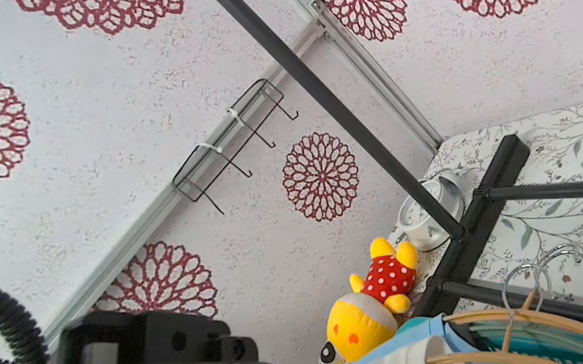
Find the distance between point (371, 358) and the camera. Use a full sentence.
Seen from the camera, point (371, 358) lies at a depth of 0.483 metres.
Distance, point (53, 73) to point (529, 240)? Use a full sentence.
A string stretched from point (53, 73) to point (529, 240) would measure 0.746 metres.
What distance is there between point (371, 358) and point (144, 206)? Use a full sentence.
distance from point (371, 358) to point (144, 206) is roughly 0.479 metres
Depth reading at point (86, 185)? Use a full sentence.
In camera coordinates, point (86, 185) has a depth of 0.785 metres.
